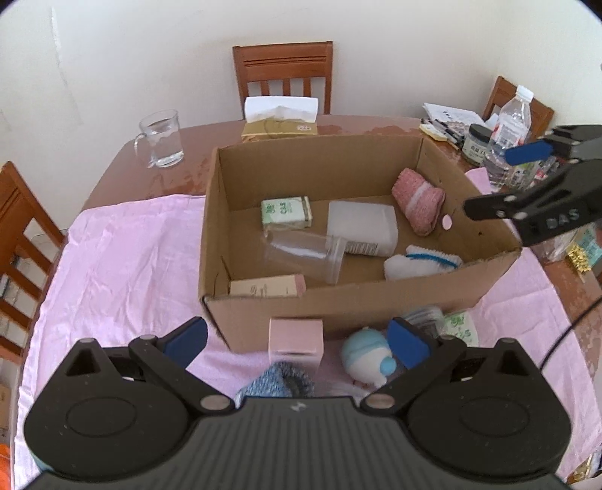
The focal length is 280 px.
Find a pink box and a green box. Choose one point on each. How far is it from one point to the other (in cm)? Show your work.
Pink box: at (296, 336), depth ≈ 19.0 cm
Green box: at (287, 213), depth ≈ 35.6 cm
Offset in the image plane ≈ 10.9 cm
Depth offset = 35.6 - 19.0 = 16.6 cm
Total distance = √(offset in the image plane² + depth offset²) = √(10.9² + 16.6²) = 19.9 cm
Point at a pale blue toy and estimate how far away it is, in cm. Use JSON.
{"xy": [367, 356], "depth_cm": 21.5}
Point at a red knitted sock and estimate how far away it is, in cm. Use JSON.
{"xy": [418, 205], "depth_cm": 33.7}
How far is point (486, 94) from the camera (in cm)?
103.4
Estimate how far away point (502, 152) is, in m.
0.379
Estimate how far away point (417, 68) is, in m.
0.961
